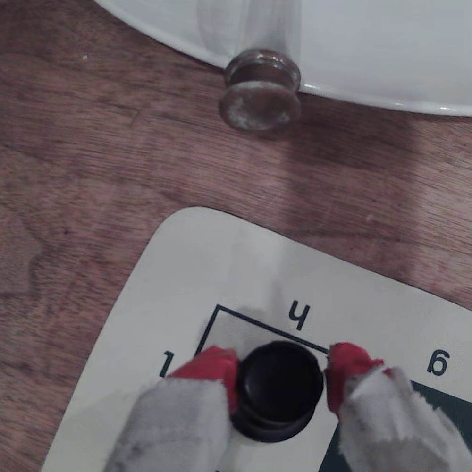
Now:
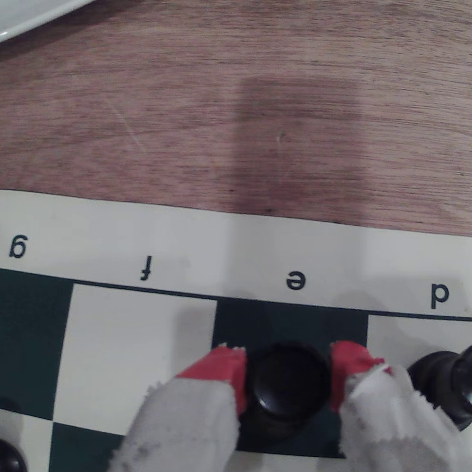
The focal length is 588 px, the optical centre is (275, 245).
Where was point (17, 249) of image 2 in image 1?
[436, 365]
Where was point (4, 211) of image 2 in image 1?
[420, 314]
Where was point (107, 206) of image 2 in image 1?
out of view
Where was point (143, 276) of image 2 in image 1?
out of view
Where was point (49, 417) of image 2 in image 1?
out of view
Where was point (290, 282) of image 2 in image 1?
out of view
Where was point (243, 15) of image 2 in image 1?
out of view
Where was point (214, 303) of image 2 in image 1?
out of view
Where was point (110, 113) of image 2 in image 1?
out of view
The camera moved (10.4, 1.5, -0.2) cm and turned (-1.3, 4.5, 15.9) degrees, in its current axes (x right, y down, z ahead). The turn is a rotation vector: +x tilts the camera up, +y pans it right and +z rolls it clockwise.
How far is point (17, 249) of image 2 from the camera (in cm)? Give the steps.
Match in image 1: (436, 365)
Lens distortion: too large to triangulate
Estimated depth ≈ 14.4 cm
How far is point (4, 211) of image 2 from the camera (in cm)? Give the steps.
Match in image 1: (420, 314)
Lens distortion: too large to triangulate
Estimated depth ≈ 14.7 cm
